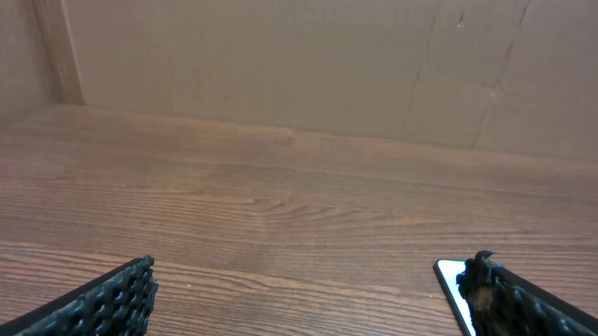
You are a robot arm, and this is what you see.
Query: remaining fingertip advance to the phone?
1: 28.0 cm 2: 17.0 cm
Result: 2
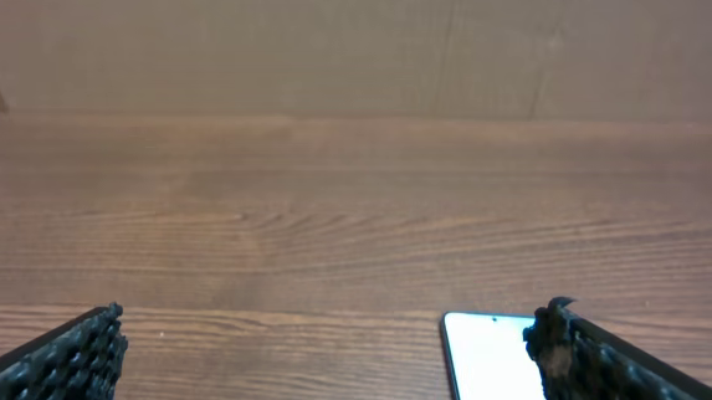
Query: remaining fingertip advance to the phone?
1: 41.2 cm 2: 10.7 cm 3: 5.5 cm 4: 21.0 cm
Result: 2
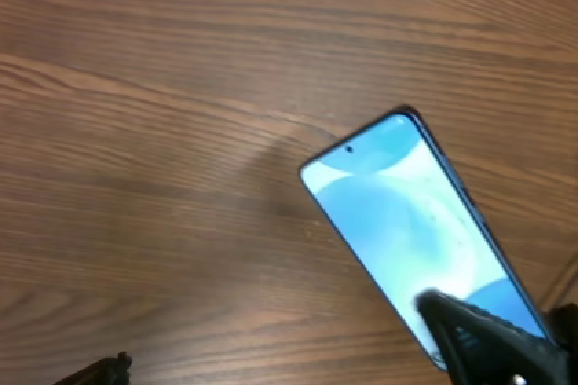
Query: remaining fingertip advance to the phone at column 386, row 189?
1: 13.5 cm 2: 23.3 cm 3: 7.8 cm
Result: 1
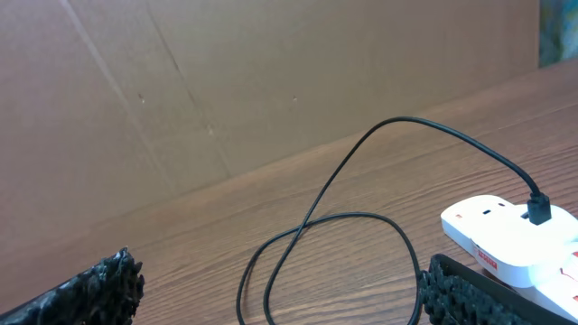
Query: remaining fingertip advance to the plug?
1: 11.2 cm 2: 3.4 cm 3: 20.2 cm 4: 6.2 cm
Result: 1
